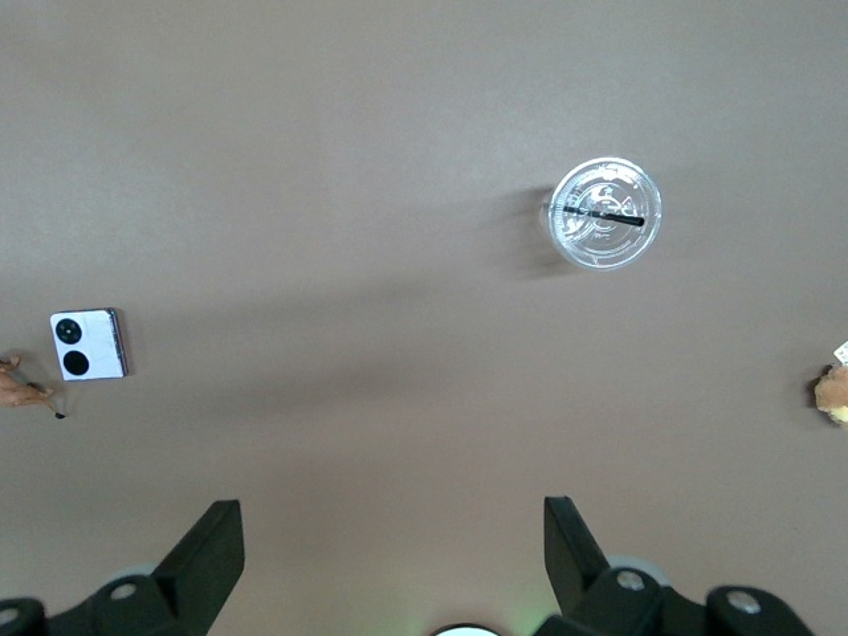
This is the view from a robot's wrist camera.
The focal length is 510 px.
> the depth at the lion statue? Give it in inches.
23.9
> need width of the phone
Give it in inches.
3.2
